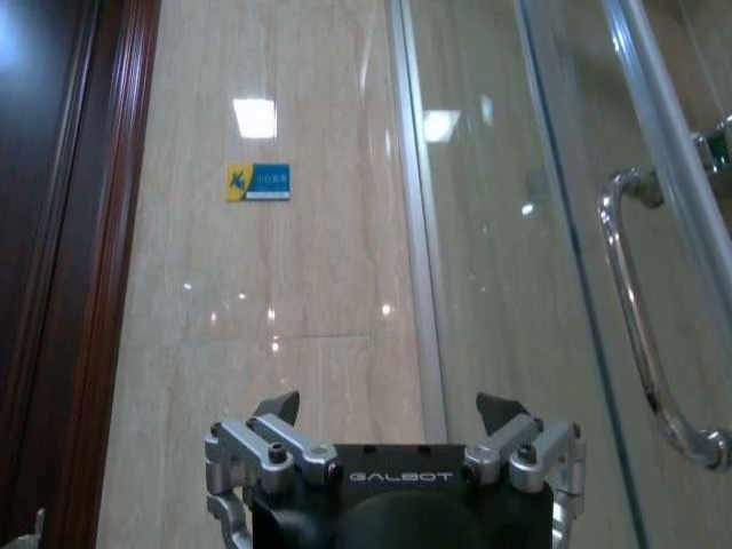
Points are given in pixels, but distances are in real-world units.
Q: How far apart, point to point, are the spot at pixel column 416, row 302 and the spot at pixel column 636, row 259?
A: 17.4 inches
Q: Determine whether the spot at pixel column 440, row 293 or the spot at pixel column 169, row 44 is closer to the camera.
A: the spot at pixel column 440, row 293
Q: Can you estimate how far the spot at pixel column 403, row 241 is from the spot at pixel column 124, row 383?
A: 20.5 inches
Q: Give me the range from the camera to the spot at pixel column 209, row 524.
A: 22.1 inches
